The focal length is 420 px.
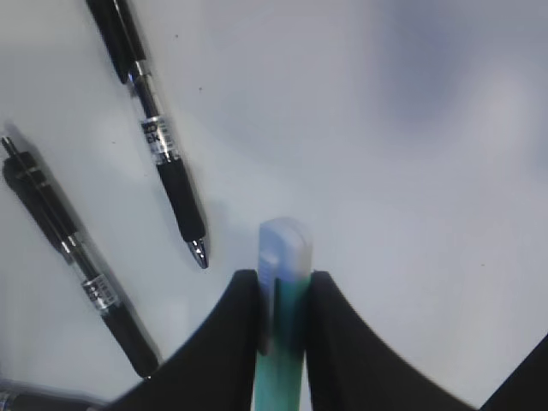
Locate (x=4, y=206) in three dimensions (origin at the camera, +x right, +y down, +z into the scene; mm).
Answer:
(-128, 7, 201)

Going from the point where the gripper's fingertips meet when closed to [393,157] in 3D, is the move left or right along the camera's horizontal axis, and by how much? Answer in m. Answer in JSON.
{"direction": "right", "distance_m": 0.051}

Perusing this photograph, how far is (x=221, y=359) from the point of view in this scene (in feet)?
0.25

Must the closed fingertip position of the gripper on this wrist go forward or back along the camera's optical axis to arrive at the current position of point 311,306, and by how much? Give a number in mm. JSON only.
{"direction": "back", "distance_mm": 18}

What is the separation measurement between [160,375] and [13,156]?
15.6cm

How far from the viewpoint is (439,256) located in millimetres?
203

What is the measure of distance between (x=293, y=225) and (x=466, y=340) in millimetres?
107

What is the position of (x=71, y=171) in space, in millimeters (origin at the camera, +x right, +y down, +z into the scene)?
(-94, -9, 196)

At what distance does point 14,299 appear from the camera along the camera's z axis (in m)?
0.21

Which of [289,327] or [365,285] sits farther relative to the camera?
[365,285]

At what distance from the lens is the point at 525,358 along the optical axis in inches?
8.58

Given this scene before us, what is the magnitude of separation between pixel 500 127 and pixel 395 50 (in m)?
0.06

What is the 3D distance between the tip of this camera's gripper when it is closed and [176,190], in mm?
88

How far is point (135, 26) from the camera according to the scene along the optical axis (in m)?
0.18

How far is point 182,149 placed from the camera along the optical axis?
0.19 meters

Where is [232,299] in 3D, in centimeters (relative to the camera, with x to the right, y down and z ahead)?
(-1.0, 2.6, 10.0)

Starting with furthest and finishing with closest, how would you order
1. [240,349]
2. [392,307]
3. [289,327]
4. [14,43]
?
[392,307]
[14,43]
[289,327]
[240,349]

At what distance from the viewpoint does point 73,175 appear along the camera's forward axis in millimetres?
196

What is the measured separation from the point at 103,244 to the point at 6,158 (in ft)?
0.19

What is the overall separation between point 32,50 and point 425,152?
177 mm

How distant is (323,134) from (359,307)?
0.09 meters

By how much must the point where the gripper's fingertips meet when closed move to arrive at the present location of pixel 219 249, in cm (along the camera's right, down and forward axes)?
(-2.9, -0.3, 8.4)

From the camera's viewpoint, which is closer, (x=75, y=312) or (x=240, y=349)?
(x=240, y=349)

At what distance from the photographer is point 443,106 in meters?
0.18

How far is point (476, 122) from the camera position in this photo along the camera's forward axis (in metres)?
0.18

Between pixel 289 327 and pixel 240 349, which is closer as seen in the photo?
pixel 240 349

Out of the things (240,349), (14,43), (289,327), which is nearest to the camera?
(240,349)
